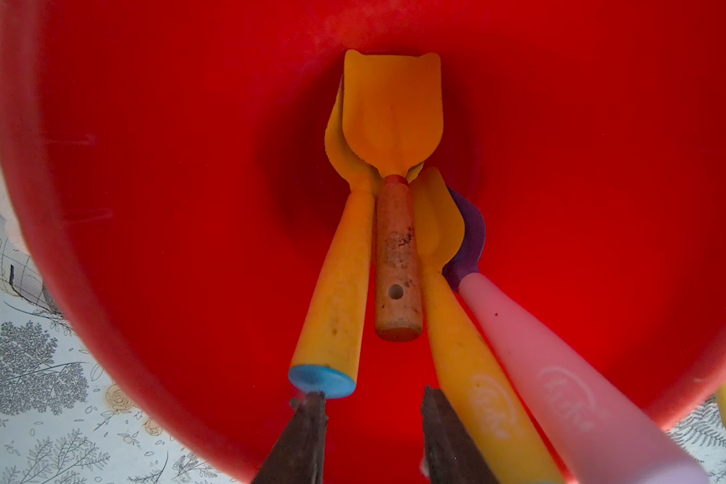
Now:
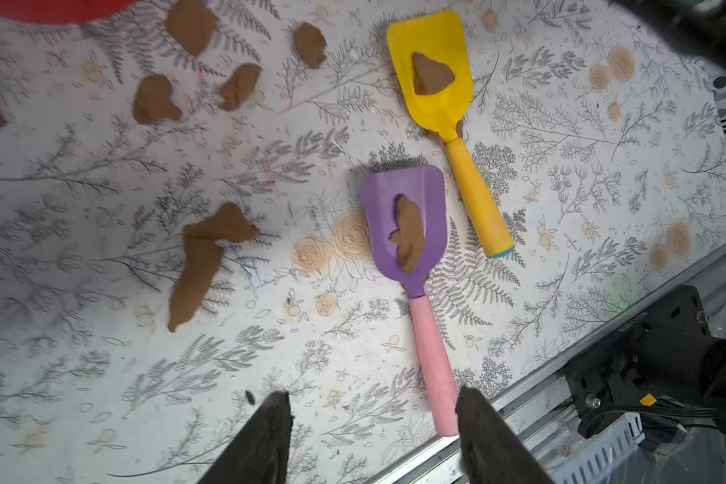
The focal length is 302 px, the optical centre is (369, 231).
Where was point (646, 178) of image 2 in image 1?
out of view
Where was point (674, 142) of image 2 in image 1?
out of view
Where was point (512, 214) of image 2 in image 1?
out of view
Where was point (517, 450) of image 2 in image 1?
on the gripper
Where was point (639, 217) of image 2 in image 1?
out of view
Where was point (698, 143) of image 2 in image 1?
out of view
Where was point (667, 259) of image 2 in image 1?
out of view
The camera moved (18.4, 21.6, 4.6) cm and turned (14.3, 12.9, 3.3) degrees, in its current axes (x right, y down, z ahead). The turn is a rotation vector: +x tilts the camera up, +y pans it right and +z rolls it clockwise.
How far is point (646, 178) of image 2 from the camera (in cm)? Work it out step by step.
Same point in image 1: out of view, so can't triangulate
Depth ≈ 35.3 cm
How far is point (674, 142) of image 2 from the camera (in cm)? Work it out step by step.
Same point in image 1: out of view, so can't triangulate
Depth ≈ 36.9 cm
